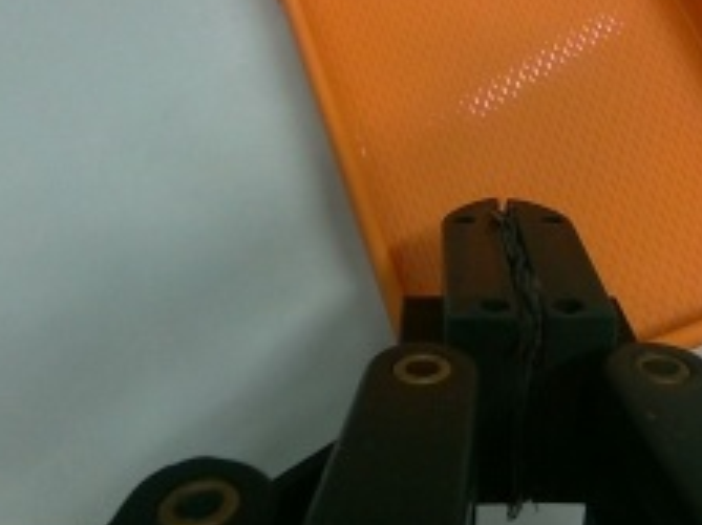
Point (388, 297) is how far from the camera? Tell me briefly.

About 0.107 m.

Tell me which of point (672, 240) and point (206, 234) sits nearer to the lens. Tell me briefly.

Point (672, 240).

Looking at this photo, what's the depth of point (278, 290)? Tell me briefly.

Close to 0.117 m.

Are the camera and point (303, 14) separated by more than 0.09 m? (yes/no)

Yes

